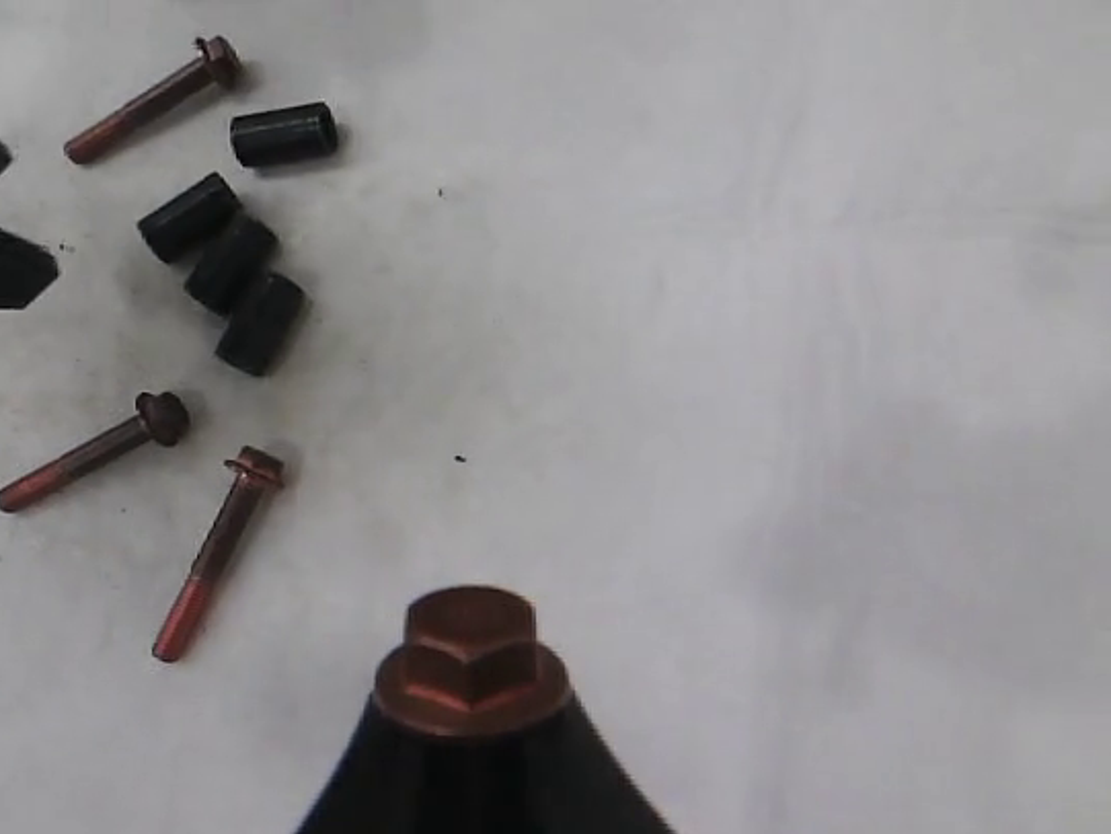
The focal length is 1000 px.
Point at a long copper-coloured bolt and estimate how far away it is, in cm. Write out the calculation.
Location: (259, 473)
Opposite edges: (152, 653), (266, 453)
Apparent size = √((266 − 152)² + (653 − 453)²) = 230 px
Physical size ≈ 7.1 cm
Distance = focal length × physical size / apparent size = 1000 × 7.1 / 230 = 30.9 cm
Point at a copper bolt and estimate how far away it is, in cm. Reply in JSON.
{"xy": [469, 676], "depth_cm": 9.8}
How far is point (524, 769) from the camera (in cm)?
10.0
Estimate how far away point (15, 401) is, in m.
0.360
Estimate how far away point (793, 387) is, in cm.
29.5
